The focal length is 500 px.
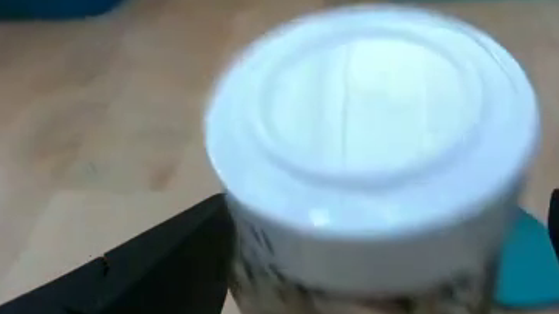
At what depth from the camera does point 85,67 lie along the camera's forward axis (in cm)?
28.0

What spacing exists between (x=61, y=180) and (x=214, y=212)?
150 mm

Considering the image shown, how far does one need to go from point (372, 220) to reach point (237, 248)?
3.2 cm

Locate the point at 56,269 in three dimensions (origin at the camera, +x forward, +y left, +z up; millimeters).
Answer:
(192, 78, -40)

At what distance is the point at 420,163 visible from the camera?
0.244 feet

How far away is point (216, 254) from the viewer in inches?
3.80

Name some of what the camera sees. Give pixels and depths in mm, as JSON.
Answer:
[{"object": "white lid", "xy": [370, 130], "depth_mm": 80}]

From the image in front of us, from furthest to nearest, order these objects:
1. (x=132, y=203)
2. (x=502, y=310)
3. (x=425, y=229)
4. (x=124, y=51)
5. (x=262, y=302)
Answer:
1. (x=124, y=51)
2. (x=132, y=203)
3. (x=502, y=310)
4. (x=262, y=302)
5. (x=425, y=229)

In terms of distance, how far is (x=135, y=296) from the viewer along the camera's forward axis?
70 millimetres

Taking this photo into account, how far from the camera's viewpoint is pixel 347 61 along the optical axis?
0.091 metres

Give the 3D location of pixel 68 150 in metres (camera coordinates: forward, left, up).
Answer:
(0.236, 0.092, 0.003)

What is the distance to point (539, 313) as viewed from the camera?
147mm

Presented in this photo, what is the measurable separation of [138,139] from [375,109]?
169 mm

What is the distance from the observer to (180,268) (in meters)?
0.083

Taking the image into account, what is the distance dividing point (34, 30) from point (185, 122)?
145 mm

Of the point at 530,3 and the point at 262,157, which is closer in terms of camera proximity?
the point at 262,157

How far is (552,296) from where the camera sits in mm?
145

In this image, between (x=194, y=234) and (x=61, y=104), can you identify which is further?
(x=61, y=104)
